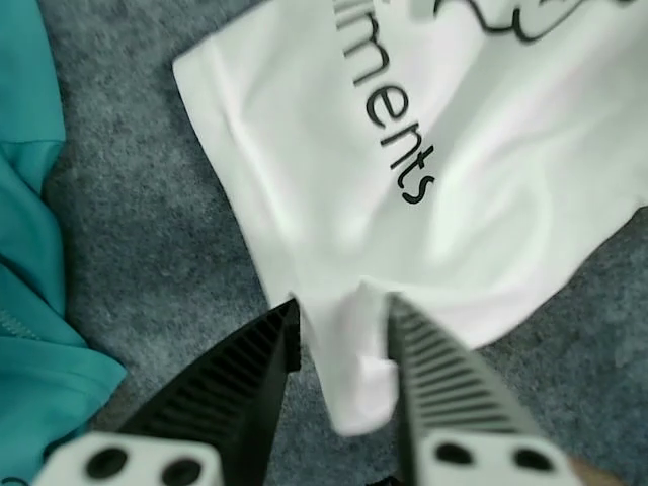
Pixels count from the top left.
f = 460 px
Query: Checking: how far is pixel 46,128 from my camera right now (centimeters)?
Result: 17.8
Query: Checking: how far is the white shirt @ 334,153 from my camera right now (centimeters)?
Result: 17.6
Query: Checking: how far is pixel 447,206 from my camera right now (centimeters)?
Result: 17.1
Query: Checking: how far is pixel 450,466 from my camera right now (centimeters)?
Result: 7.1
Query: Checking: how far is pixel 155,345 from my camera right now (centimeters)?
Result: 20.8
